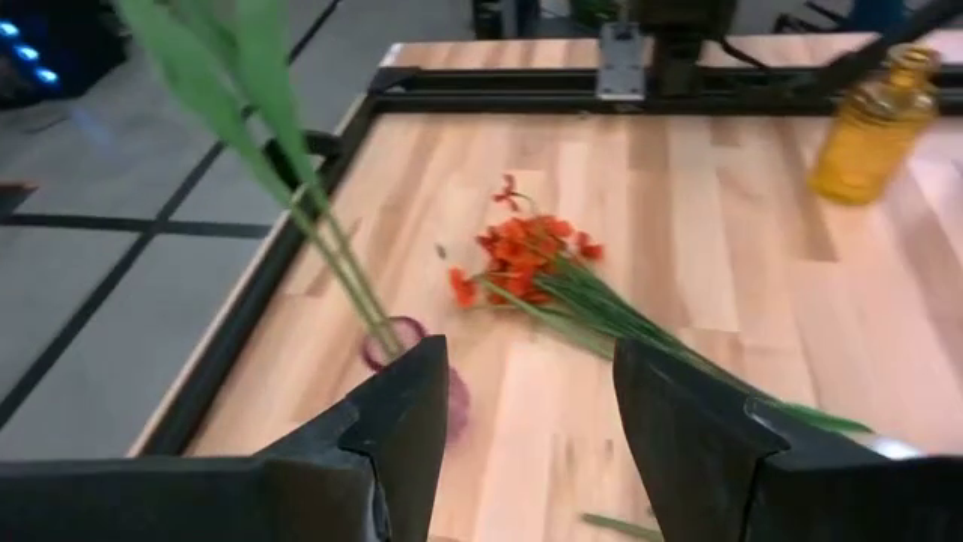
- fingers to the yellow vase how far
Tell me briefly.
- Around 44.1cm, I'd say.
